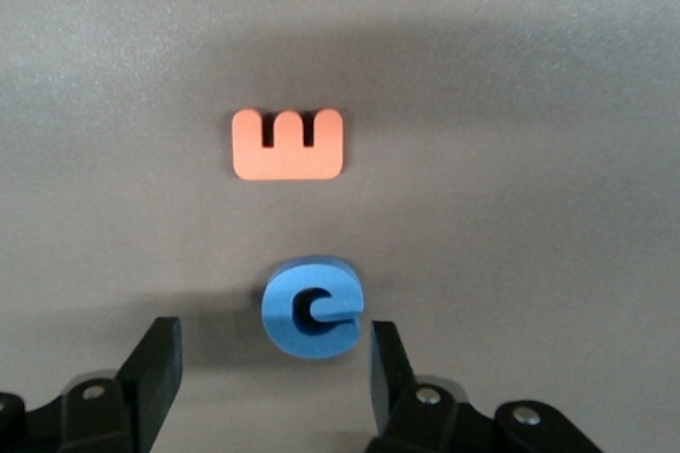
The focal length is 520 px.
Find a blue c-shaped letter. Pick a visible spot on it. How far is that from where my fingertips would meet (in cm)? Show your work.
Where the fingertips would meet: at (274, 360), depth ≈ 16.4 cm
Blue c-shaped letter: at (312, 304), depth ≈ 16.0 cm
Ahead = object depth - fingertip depth = 16.0 - 16.4 = -0.4 cm
Right of the fingertips ≈ 1.2 cm
Down from the fingertips ≈ -1.9 cm
Total distance = sqrt(ahead^2 + right^2 + down^2) = sqrt((-0.4)^2 + 1.2^2 + (-1.9)^2) = 2.3 cm
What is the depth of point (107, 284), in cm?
16.5
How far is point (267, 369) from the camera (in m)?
0.172
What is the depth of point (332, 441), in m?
0.178
